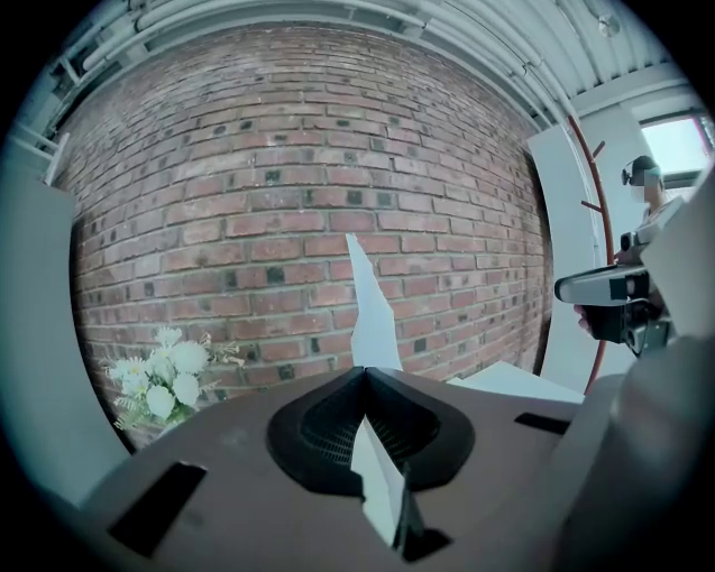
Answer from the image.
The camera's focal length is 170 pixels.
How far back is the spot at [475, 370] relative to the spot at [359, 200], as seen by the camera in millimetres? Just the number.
147

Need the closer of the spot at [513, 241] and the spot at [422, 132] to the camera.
spot at [422, 132]

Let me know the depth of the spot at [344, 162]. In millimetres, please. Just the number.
377

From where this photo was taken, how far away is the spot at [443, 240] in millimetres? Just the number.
466

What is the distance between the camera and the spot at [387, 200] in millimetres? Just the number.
414

